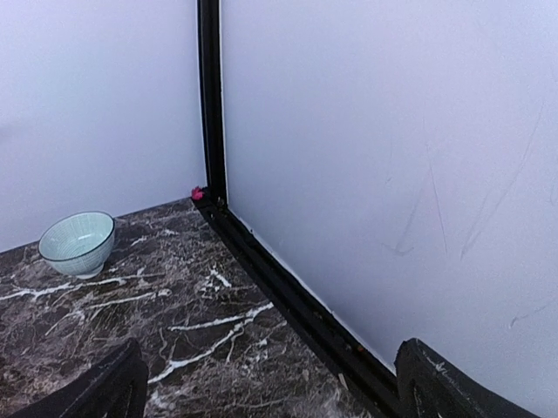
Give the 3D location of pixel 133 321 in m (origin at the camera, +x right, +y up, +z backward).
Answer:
(-0.153, -0.125, -0.294)

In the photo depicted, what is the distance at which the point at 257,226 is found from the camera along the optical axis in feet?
1.643

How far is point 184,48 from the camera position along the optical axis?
450 millimetres

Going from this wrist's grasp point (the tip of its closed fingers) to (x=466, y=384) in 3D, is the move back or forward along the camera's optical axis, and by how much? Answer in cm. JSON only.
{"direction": "back", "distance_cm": 3.5}

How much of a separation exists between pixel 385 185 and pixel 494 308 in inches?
5.48

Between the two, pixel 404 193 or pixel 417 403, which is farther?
pixel 404 193

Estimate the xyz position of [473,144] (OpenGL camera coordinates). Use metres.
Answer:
(0.137, 0.044, -0.167)

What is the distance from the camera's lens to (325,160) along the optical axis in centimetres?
31.1

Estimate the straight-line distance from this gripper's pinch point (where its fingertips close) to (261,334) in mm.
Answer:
210

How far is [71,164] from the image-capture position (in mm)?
424

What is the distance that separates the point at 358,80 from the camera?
9.43 inches

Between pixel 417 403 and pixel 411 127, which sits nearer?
pixel 417 403

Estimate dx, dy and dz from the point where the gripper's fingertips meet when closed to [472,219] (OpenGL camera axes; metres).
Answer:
(0.145, 0.045, -0.087)

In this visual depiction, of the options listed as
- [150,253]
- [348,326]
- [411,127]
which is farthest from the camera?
[150,253]

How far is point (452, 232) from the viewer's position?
0.650 feet

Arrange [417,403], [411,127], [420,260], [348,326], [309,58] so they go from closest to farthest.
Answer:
[417,403] < [411,127] < [420,260] < [309,58] < [348,326]

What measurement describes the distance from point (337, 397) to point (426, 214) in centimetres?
17.5

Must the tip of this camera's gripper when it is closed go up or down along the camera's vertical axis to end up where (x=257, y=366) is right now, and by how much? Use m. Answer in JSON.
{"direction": "down", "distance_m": 0.096}

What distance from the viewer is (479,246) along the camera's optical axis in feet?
0.589

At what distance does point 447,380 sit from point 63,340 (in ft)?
1.161

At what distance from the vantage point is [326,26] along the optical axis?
24.9cm

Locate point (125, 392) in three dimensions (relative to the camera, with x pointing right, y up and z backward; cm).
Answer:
(-4.9, -6.1, -7.9)

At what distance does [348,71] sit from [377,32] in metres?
0.049

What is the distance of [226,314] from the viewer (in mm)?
312

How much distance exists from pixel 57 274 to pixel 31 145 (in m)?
0.214

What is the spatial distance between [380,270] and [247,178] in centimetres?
28.0

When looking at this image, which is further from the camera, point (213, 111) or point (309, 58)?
point (213, 111)
